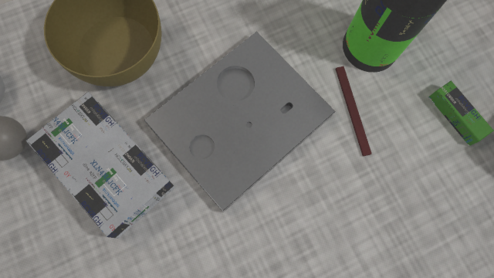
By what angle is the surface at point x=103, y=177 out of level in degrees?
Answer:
Approximately 0 degrees
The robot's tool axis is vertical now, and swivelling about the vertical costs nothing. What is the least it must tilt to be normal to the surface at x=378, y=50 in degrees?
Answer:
Approximately 90 degrees
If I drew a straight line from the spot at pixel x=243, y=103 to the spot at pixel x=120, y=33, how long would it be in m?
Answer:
Approximately 0.16 metres
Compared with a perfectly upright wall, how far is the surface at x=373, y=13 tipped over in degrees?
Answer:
Approximately 0 degrees
